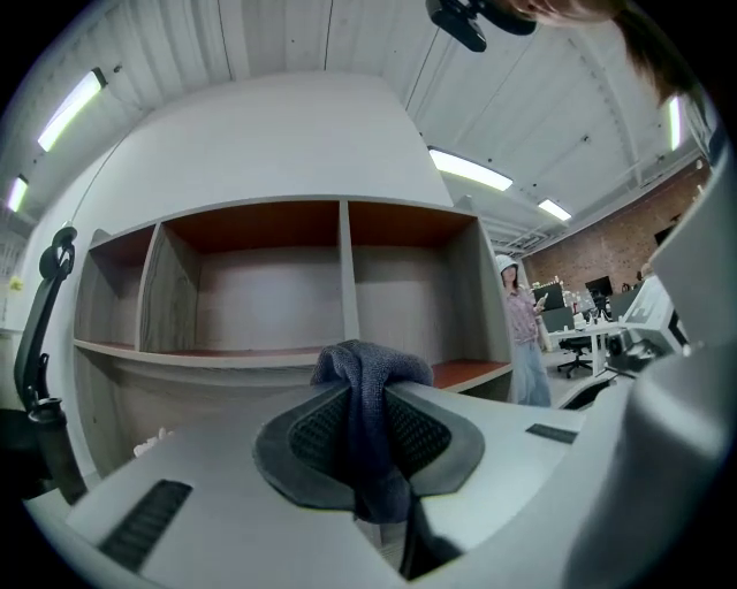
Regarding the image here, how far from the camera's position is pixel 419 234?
333 millimetres

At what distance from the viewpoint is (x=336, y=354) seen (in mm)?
108

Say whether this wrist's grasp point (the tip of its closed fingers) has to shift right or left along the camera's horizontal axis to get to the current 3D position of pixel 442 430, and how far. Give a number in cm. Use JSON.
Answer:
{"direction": "right", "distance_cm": 2.3}

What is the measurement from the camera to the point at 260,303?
11.68 inches

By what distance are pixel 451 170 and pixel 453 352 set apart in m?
1.802

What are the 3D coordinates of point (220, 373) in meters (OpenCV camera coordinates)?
(-0.254, 0.137, 0.240)

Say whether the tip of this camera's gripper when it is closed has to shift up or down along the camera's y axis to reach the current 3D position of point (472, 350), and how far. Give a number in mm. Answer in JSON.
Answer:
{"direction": "down", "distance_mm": 58}

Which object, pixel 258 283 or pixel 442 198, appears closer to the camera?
pixel 258 283

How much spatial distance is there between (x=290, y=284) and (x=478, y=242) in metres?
0.363

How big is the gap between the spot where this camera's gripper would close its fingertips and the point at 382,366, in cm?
1.6

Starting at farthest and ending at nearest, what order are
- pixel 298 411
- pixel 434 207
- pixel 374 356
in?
pixel 434 207 → pixel 374 356 → pixel 298 411

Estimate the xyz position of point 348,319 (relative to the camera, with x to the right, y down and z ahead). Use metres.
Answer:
(-0.018, 0.026, 0.190)

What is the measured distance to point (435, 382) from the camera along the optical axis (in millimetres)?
219

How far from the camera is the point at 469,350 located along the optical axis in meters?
0.322

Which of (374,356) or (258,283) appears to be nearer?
(374,356)

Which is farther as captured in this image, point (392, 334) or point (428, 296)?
point (428, 296)

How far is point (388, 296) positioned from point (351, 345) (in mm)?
243

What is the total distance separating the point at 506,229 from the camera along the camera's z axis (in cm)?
298.4

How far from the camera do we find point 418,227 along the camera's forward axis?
0.308 m

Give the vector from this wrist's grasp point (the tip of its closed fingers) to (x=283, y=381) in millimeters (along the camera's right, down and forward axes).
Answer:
(-146, 93, 155)

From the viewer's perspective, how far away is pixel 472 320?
313mm

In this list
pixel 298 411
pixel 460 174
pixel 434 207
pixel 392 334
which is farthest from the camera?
pixel 460 174

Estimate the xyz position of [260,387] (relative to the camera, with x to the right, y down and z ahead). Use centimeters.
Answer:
(-18.0, 15.9, 25.6)

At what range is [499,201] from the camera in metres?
2.253

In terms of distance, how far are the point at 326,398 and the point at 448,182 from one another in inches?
107.50

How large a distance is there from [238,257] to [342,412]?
0.355 metres

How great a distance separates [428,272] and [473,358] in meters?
0.208
